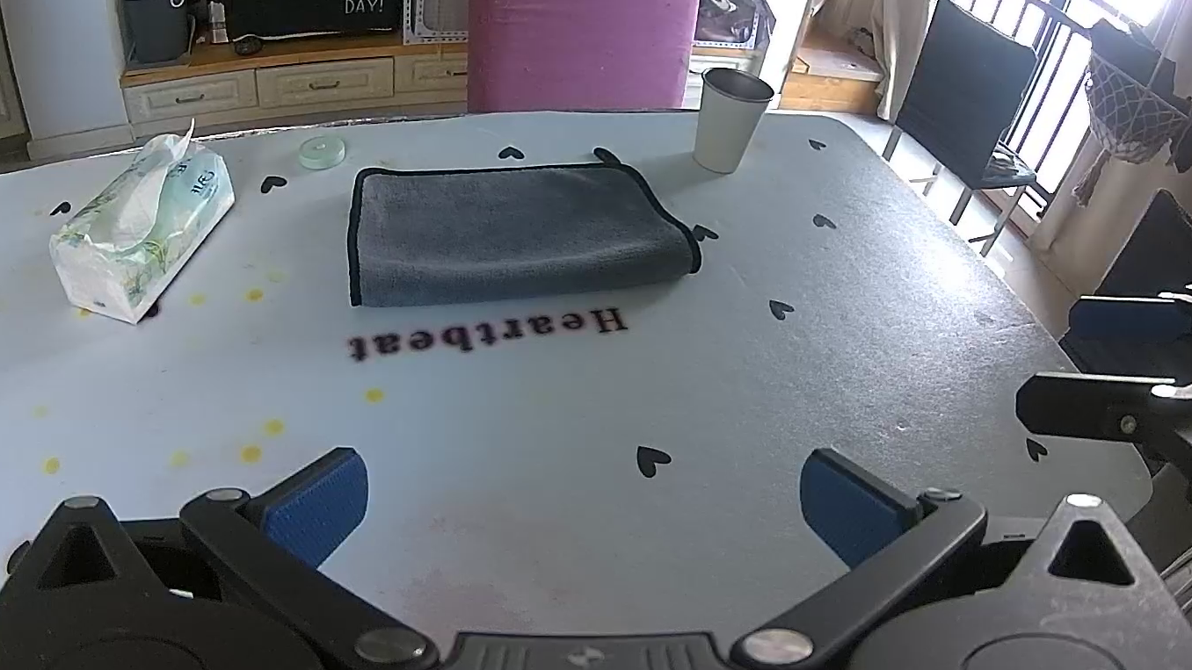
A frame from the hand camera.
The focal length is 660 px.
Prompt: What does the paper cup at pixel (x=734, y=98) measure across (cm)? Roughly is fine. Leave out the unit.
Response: 6

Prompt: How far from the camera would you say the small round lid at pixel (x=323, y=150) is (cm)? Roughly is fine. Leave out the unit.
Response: 64

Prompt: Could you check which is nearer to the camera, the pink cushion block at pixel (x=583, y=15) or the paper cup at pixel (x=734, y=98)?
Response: paper cup

